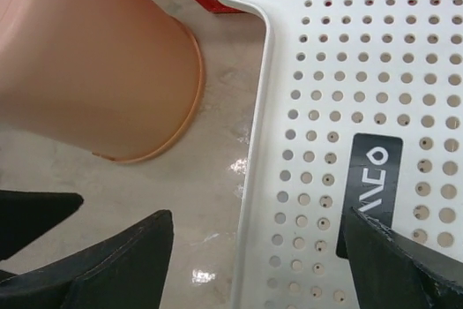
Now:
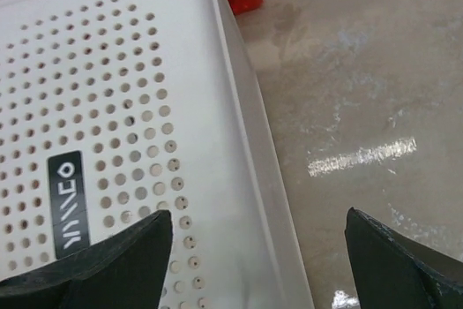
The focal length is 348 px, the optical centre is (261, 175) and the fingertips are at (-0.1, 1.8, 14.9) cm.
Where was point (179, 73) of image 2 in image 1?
out of view
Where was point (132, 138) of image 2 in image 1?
out of view
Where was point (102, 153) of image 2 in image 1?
[431, 151]
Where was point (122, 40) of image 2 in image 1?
out of view
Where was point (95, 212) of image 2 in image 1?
[404, 219]
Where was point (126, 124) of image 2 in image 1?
out of view
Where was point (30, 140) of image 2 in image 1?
[335, 105]
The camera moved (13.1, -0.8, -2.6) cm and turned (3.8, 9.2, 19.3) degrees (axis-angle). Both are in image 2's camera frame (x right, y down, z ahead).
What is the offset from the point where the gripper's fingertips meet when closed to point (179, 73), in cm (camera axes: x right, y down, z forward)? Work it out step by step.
Same point in image 1: out of view, so can't triangulate
Depth ≈ 19.1 cm
Right of the camera = (x − centre x) × depth / focal length = (179 − 261) × 19.1 / 348 = -4.5 cm
Down from the camera = (y − centre y) × depth / focal length = (73 − 175) × 19.1 / 348 = -5.6 cm
Offset = (right, down, depth) − fingertips = (-4.5, -5.6, 19.1) − (-0.1, 1.8, 14.9) = (-4.4, -7.4, 4.2) cm
Between the fingers? no
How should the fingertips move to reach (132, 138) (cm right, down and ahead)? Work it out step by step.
Same point in image 1: out of view, so can't triangulate
Depth ≈ 19.1 cm
Right of the camera = (x − centre x) × depth / focal length = (132 − 261) × 19.1 / 348 = -7.1 cm
Down from the camera = (y − centre y) × depth / focal length = (138 − 175) × 19.1 / 348 = -2.0 cm
Offset = (right, down, depth) − fingertips = (-7.1, -2.0, 19.1) − (-0.1, 1.8, 14.9) = (-7.0, -3.8, 4.2) cm
Between the fingers? no
